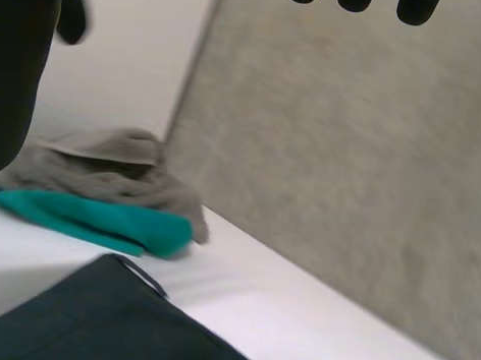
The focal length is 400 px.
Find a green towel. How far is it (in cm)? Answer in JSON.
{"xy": [131, 230], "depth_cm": 52.8}
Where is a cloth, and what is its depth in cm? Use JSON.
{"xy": [106, 165], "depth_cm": 57.6}
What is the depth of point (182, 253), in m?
0.585
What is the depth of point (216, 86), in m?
0.905
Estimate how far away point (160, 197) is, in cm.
59.8
